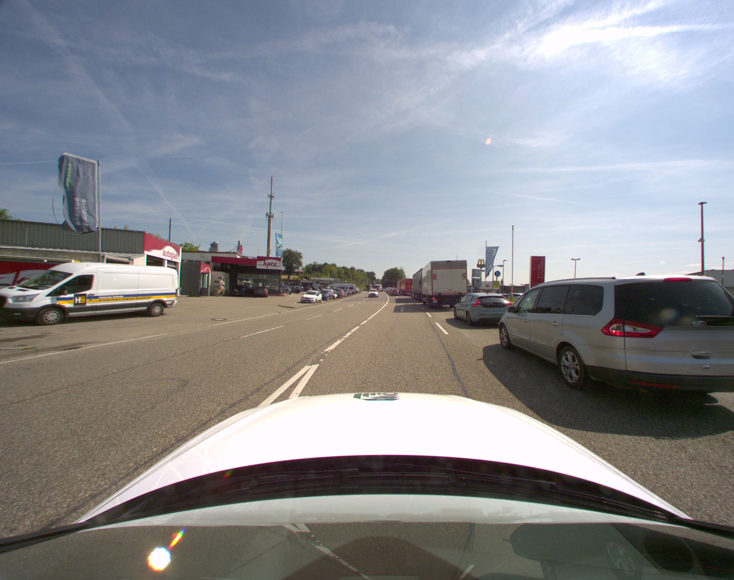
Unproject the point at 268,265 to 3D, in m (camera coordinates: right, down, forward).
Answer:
(-12.95, -2.83, 34.37)

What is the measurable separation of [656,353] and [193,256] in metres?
42.8

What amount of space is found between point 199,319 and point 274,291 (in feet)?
84.5

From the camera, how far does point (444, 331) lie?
10.0m

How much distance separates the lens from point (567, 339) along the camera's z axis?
14.2 feet

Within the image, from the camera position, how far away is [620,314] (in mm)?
3561

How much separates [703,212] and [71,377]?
32.4 m

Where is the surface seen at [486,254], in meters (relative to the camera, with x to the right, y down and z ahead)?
(14.57, -4.20, 34.92)

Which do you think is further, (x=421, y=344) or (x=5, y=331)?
(x=5, y=331)

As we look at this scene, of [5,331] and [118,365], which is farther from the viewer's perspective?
[5,331]

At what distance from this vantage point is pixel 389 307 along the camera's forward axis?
25.1m

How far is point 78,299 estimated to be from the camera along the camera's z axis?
1091cm

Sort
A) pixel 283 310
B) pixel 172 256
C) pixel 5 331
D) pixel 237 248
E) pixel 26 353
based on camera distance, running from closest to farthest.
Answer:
pixel 26 353 → pixel 5 331 → pixel 283 310 → pixel 172 256 → pixel 237 248

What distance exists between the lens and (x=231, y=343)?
323 inches

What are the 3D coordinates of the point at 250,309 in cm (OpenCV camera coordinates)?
(-901, 158, 2030)

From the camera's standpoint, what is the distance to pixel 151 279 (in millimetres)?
13506

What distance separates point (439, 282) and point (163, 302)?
1692cm

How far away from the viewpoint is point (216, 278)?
32321mm

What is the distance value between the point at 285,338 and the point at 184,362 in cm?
326

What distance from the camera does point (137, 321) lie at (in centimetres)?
1269

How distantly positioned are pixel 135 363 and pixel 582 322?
8632mm

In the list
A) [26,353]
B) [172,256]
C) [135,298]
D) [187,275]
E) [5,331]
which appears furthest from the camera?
[187,275]

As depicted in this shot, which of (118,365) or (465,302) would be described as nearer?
(118,365)
